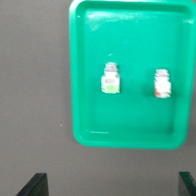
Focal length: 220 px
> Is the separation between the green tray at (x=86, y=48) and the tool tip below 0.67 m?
Yes.
